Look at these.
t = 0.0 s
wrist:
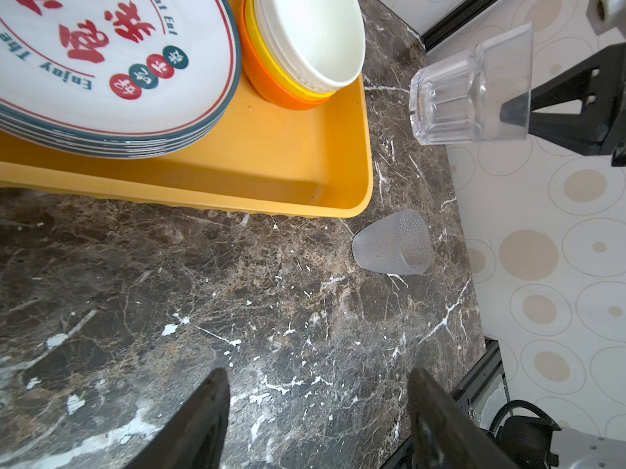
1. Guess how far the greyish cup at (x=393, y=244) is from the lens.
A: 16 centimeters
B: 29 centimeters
B
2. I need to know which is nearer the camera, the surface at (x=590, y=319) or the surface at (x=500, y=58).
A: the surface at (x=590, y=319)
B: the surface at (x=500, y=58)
B
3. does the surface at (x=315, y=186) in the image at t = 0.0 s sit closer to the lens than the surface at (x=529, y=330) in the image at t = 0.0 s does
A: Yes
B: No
A
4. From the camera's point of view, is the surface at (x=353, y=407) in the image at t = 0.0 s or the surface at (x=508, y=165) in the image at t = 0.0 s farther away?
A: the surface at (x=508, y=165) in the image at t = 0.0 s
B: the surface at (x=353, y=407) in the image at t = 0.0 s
A
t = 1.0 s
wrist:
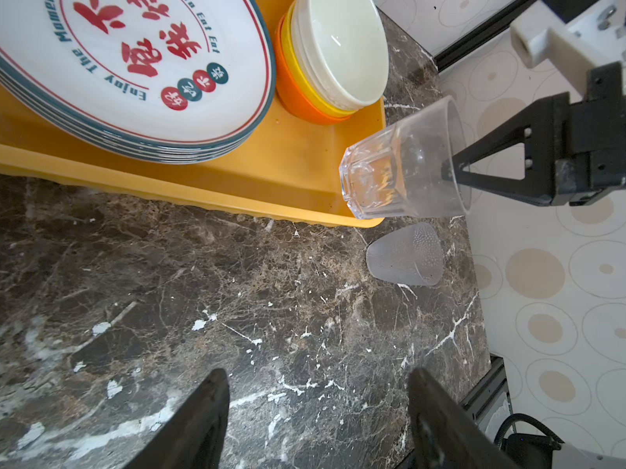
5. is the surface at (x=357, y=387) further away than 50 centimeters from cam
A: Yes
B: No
B
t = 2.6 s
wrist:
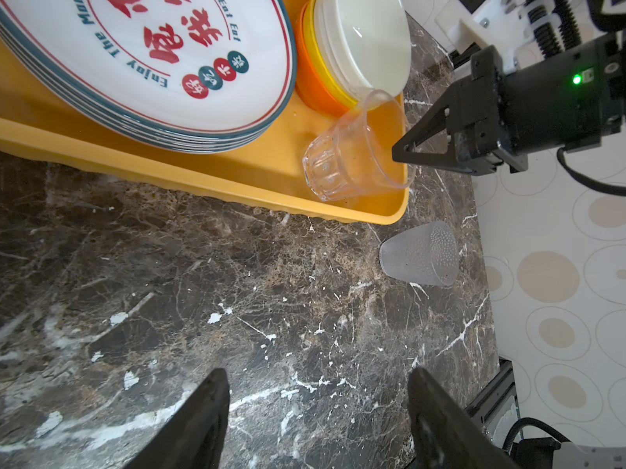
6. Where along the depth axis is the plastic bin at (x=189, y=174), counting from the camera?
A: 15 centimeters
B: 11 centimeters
A
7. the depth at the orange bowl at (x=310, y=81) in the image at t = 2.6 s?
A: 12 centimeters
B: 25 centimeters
B
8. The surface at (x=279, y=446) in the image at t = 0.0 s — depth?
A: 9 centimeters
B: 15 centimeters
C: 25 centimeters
C
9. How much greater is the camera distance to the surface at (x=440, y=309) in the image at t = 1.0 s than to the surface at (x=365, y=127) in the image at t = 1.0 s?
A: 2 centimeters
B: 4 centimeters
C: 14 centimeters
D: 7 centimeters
C
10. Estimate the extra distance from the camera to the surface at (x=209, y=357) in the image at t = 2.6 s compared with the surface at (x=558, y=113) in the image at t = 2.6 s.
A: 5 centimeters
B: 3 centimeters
A
